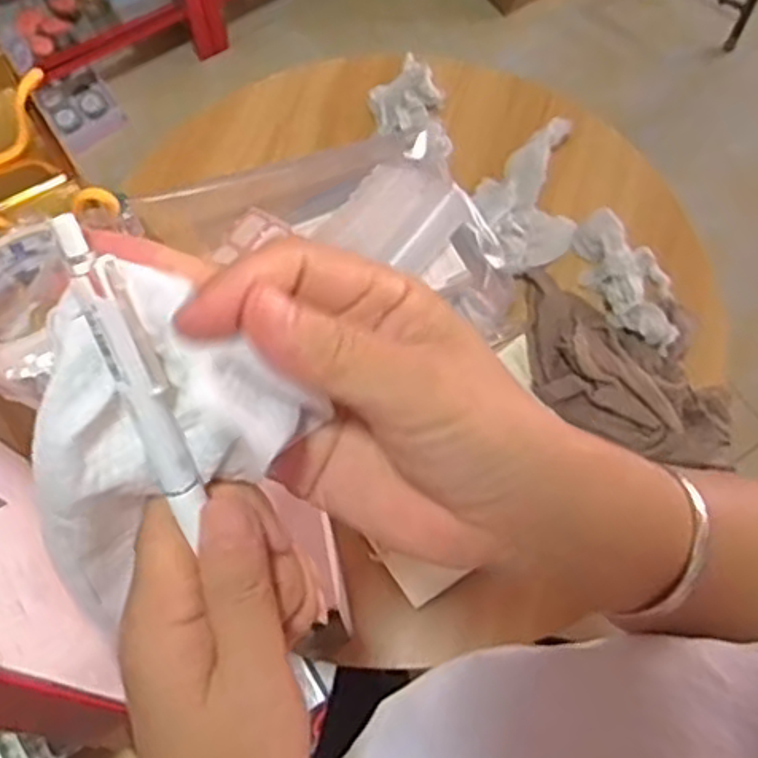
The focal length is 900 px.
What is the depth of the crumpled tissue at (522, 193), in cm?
83.6
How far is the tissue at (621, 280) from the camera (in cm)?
79.4
